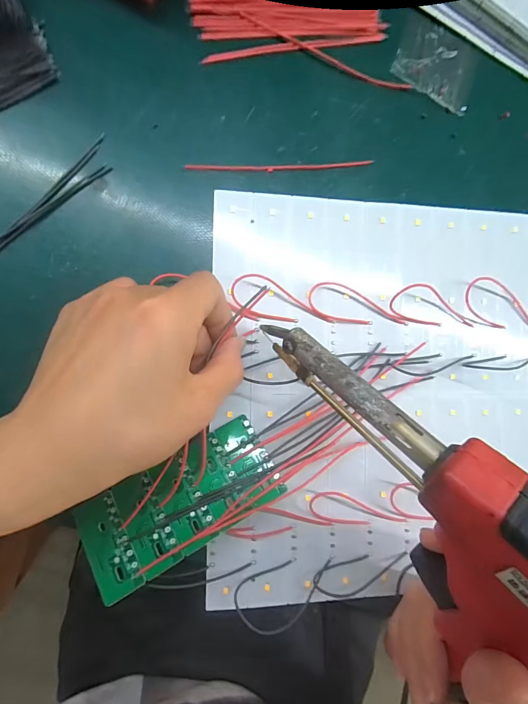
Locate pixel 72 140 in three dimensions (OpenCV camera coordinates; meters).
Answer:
(-0.107, -0.118, 0.202)

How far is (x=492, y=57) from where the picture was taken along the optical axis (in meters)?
0.243

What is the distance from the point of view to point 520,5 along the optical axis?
0.231m

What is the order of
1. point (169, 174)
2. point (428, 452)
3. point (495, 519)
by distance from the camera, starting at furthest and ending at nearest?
point (169, 174) > point (428, 452) > point (495, 519)

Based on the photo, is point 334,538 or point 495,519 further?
point 334,538

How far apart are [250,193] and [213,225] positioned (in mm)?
30

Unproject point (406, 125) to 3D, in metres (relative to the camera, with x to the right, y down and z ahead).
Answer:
(0.092, -0.145, 0.233)

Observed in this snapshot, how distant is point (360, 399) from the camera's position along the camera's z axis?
6.09 inches

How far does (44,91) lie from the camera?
0.200 m

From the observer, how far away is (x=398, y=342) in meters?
0.221

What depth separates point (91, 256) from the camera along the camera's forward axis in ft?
0.663

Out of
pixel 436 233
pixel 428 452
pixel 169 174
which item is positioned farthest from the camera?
pixel 436 233

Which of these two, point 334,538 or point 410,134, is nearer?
point 334,538

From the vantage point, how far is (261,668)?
0.286 m

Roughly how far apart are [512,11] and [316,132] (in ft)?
0.489

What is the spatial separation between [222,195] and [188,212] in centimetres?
2.2

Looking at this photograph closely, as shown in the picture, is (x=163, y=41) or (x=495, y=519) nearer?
(x=495, y=519)

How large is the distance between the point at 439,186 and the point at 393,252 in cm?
5.6

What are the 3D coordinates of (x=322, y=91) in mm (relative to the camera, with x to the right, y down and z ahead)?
(36, -162, 225)

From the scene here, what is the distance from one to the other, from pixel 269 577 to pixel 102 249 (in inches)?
8.14

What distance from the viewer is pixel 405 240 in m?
0.227

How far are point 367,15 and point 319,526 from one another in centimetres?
31.5

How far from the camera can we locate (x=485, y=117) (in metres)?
0.239
